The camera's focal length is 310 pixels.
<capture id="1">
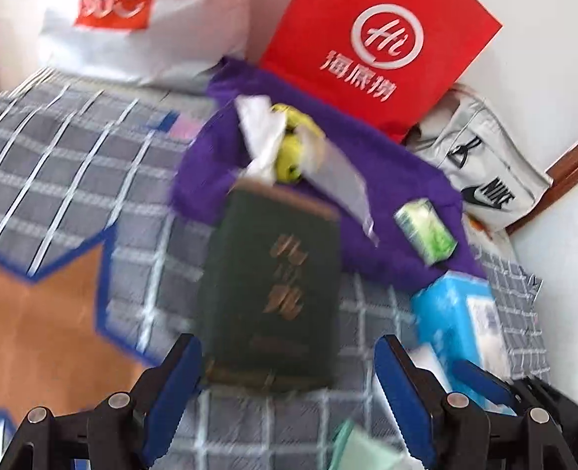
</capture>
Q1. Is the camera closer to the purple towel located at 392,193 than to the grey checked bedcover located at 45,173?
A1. No.

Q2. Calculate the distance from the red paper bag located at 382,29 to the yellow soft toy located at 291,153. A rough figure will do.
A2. 19 cm.

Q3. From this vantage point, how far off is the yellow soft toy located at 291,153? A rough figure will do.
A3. 27 cm.

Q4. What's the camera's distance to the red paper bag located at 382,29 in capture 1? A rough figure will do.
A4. 28 cm.

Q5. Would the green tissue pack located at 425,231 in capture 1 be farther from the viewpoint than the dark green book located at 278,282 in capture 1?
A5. Yes.

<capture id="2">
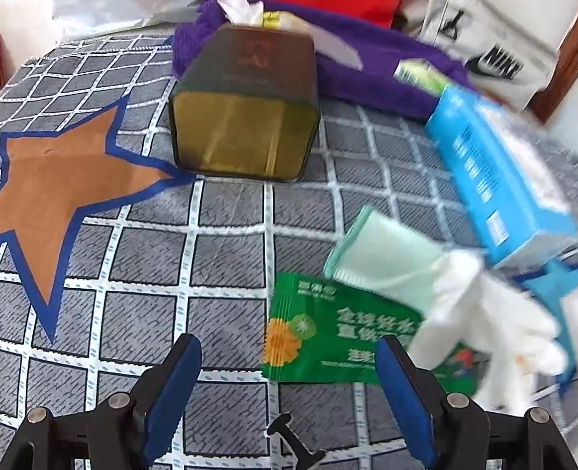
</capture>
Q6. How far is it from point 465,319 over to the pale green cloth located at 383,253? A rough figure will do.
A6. 6 cm.

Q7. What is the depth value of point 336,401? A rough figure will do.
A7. 13 cm.

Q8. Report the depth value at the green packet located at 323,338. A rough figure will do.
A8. 14 cm.

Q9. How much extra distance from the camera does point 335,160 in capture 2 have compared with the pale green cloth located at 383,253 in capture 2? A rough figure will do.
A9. 6 cm.

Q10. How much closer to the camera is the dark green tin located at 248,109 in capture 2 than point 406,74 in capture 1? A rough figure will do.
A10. 18 cm.

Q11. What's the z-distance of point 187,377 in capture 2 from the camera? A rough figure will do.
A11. 9 cm.

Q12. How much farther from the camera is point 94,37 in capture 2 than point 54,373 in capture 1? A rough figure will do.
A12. 16 cm.

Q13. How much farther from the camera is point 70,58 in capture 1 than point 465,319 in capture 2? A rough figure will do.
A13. 10 cm.

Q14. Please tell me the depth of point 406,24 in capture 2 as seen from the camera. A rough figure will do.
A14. 39 cm.

